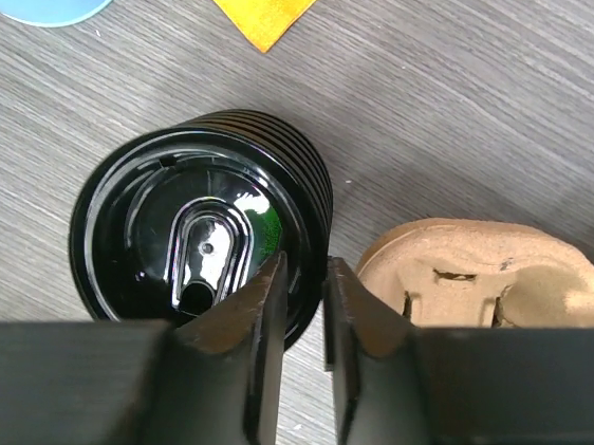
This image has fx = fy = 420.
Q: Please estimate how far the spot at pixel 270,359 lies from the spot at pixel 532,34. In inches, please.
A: 8.1 inches
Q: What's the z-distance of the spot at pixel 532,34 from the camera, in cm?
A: 19.8 centimetres
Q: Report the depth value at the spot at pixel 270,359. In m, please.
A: 0.085 metres
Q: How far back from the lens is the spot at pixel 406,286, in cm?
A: 20.3 centimetres
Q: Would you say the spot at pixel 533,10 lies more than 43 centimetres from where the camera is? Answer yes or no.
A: no
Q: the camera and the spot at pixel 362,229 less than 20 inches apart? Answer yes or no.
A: yes
